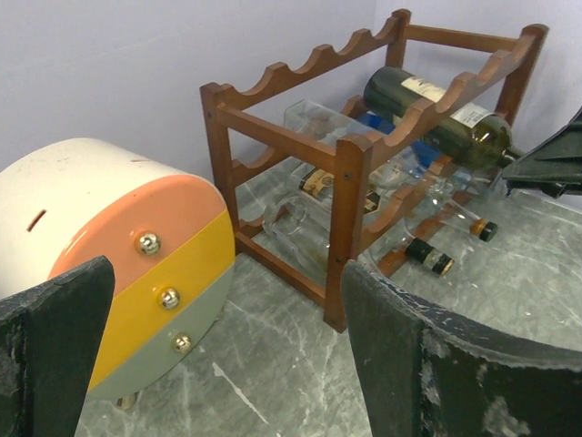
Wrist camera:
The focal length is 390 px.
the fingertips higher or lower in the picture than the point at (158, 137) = lower
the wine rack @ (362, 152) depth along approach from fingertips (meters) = 0.175
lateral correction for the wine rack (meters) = right 0.106
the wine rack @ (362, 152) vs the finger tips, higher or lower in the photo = higher
